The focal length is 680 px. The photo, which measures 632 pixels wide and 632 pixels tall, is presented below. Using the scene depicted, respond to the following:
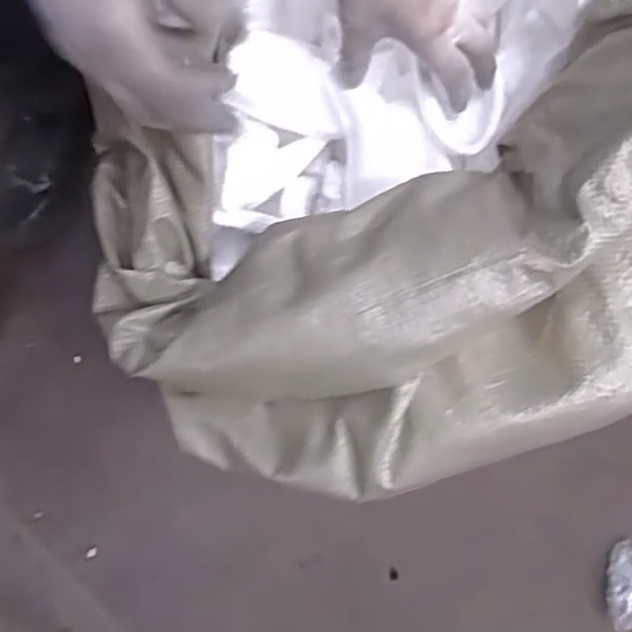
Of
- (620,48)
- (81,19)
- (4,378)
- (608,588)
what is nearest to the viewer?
(81,19)

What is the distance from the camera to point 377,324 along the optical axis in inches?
17.14

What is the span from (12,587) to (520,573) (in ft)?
2.072

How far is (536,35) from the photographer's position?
21.96 inches

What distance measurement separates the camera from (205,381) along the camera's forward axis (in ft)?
1.564

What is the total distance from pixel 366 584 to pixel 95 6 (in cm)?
75.5

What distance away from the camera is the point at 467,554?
35.21 inches

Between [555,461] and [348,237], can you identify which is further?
[555,461]

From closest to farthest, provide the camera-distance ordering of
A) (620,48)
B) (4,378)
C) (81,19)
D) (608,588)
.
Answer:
(81,19), (620,48), (608,588), (4,378)

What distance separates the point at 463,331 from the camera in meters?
0.433

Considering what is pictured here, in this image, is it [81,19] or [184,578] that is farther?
[184,578]

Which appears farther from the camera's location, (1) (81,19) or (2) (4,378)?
(2) (4,378)

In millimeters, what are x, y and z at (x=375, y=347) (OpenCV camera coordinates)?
(40, 18, 439)

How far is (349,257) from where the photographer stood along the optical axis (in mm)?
451

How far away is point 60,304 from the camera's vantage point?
0.947 m

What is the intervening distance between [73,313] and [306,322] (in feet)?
1.953

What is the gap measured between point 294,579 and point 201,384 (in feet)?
1.645

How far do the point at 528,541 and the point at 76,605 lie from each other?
0.573 m

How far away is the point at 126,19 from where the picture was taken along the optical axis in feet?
1.117

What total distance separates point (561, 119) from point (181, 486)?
69.0 centimetres

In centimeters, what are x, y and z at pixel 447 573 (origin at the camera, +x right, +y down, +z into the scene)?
(17.0, 32.2, 88.9)

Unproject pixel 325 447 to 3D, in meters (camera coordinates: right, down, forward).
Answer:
(0.008, 0.091, 0.496)

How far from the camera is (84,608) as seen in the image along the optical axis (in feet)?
2.932
